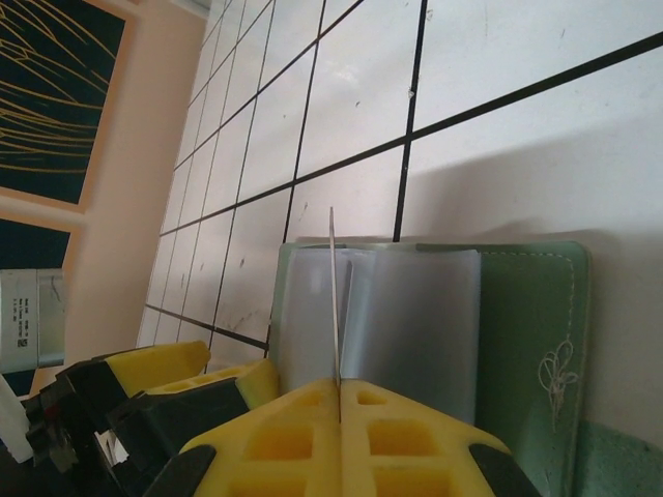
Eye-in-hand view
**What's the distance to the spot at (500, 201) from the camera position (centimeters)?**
The camera is 12.7 centimeters from the spot at (500, 201).

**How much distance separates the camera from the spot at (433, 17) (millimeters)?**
Looks like 173 millimeters.

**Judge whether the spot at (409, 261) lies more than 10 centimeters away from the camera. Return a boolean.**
true

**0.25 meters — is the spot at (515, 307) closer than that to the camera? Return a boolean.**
true

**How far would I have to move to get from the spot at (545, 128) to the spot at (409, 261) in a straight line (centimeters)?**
Looks like 5.8 centimeters.

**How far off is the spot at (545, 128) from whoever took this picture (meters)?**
It's about 0.119 meters away.

